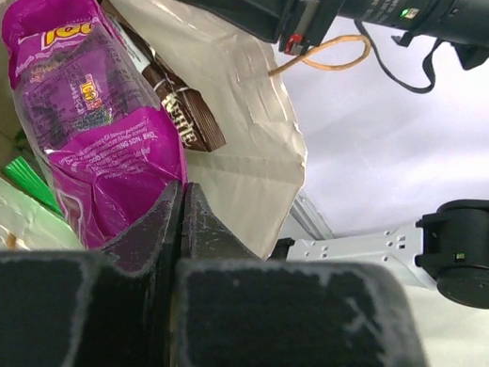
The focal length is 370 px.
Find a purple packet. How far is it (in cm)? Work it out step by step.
Position in the image: (103, 138)
Opposite edges: (27, 138), (136, 69)
Apparent size = √((136 - 27)² + (138 - 69)²) = 129 px
Real size ≈ 5.7 cm
Distance from the camera = focal length × real size / apparent size = 370 × 5.7 / 129 = 16.3 cm
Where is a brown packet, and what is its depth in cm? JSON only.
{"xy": [182, 103], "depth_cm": 33.3}
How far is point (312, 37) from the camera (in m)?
0.223
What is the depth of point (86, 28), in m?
0.165
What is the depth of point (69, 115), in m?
0.159
